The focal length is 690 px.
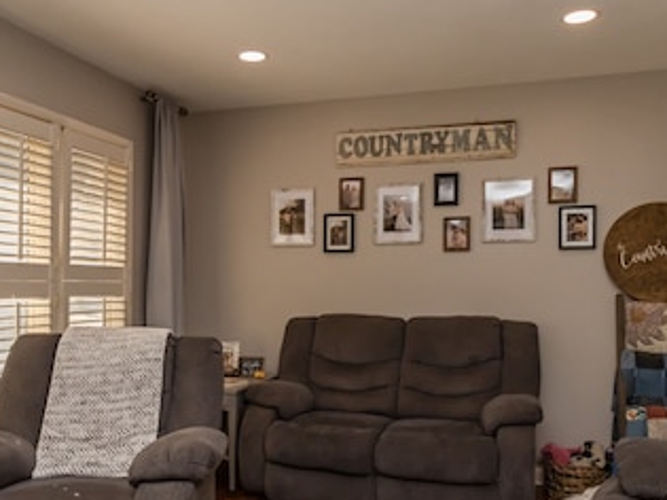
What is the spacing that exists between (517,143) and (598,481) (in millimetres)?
2059

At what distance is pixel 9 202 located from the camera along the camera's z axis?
11.2 ft

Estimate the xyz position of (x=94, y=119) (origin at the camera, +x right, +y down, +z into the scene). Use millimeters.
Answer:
(-1397, -747, 4069)

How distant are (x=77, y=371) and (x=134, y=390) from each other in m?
0.27

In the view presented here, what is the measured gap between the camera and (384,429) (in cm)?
364

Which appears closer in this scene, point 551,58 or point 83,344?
point 83,344

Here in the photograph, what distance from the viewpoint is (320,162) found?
15.7 feet

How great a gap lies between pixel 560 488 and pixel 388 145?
2.37 meters

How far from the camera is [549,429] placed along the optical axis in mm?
4182

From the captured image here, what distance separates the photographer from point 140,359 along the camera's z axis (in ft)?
9.65

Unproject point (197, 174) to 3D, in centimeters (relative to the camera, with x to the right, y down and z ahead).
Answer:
(-100, -54, 509)

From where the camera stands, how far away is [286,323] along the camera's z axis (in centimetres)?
470

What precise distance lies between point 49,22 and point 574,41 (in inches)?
103

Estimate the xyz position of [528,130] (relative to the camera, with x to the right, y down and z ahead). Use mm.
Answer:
(1195, -721, 4368)

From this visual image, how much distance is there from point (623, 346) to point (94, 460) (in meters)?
2.99

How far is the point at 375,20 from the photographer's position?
11.1 ft

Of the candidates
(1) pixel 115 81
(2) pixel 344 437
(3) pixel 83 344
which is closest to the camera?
(3) pixel 83 344

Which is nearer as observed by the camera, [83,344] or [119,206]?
[83,344]

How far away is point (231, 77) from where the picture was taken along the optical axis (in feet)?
14.1

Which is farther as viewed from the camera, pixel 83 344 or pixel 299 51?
pixel 299 51

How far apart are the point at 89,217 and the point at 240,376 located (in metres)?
1.39

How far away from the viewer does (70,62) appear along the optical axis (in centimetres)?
390

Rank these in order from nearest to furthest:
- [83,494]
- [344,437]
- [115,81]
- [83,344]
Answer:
[83,494]
[83,344]
[344,437]
[115,81]
